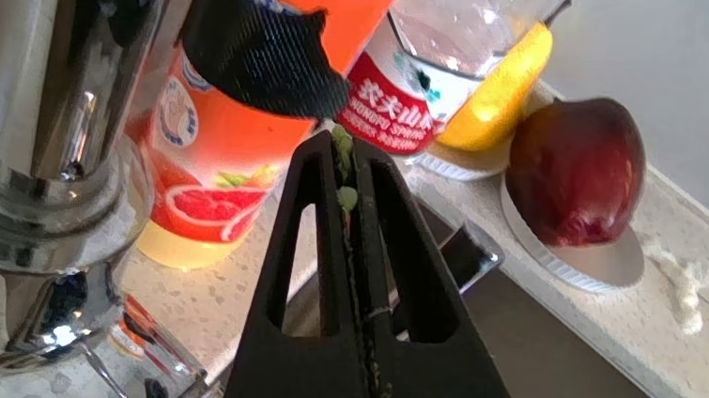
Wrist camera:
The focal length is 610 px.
Give me the depth of the orange detergent bottle at pixel (233,137). Answer in mm. approximately 189 mm
Estimate the camera's range to the red fruit at pixel (574,171). Answer in mm. approximately 359 mm
How far away does the chrome tap at pixel (56,76) sit from the point where this was shot (mm)? approximately 86 mm
Report the depth value at point (118,210). Answer in mm. approximately 115 mm
How far do you reckon the chrome tap at pixel (56,76) is from the orange detergent bottle at pixel (233,137) (mm)? approximately 103 mm
Checking: how far is point (581,355) from my camera right now (mm)? approximately 371 mm
I'd like the distance from the camera to point (552,217). Answer in mm. approximately 367 mm
depth of point (655,181)
Answer in mm. approximately 430 mm
